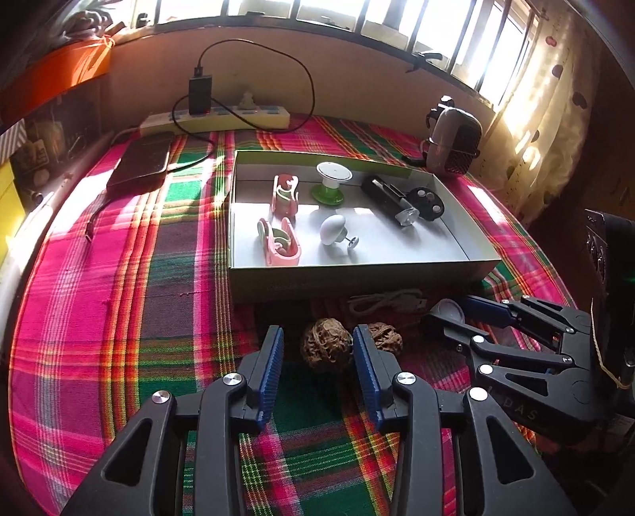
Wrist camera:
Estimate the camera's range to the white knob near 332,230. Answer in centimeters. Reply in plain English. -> Its depth is about 17.9 cm.
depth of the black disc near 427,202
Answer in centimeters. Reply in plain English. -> Roughly 25.0 cm.
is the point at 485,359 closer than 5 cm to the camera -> No.
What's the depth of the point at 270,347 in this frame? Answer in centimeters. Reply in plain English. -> It's roughly 9.8 cm from the lens.
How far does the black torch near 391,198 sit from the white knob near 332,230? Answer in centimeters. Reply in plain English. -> Around 9.3 cm.
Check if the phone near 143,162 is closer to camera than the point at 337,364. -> No.
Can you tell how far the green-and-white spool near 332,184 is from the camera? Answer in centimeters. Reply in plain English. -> Looks like 21.8 cm.
